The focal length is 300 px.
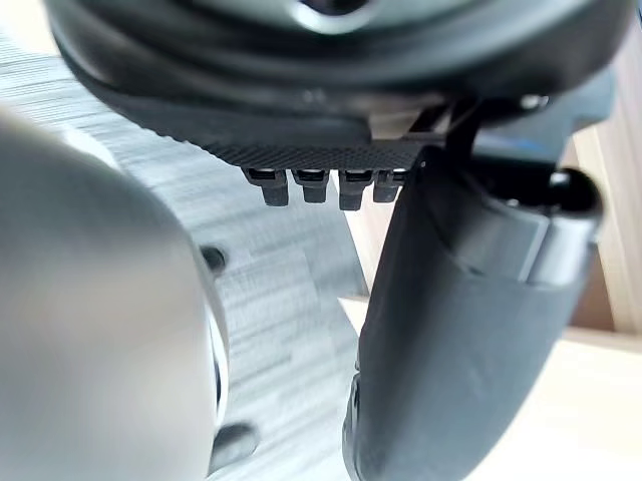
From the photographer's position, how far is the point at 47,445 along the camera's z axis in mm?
91

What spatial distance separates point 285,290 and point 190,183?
0.269 m

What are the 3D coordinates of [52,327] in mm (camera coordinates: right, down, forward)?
(-93, 24, 98)

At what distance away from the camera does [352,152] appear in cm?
6.7

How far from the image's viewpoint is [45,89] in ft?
1.576

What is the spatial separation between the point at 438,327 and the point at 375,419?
1.19 inches

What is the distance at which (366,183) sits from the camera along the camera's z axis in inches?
4.91

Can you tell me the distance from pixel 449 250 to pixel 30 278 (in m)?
0.126

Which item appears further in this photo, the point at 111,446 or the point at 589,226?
the point at 111,446

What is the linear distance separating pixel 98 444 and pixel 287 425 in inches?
22.65

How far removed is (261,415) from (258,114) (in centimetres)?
65.2

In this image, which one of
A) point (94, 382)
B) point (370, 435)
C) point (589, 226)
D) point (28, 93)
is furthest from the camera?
point (28, 93)

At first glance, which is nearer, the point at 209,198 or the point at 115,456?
the point at 115,456

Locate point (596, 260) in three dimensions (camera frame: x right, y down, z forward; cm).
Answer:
(21.8, 0.4, 24.9)

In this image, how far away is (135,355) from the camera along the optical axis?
0.126 meters

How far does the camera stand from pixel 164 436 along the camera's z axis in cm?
13.5

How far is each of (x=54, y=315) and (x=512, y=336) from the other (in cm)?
13.3

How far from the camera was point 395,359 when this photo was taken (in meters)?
0.059

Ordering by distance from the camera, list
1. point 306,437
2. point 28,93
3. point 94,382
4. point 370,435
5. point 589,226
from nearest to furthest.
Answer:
point 589,226 < point 370,435 < point 94,382 < point 28,93 < point 306,437

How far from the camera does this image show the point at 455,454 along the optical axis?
6.4 centimetres

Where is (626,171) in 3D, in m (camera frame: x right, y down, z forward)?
(0.236, -0.067, 0.240)

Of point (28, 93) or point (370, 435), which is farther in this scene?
point (28, 93)

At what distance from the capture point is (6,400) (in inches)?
3.24
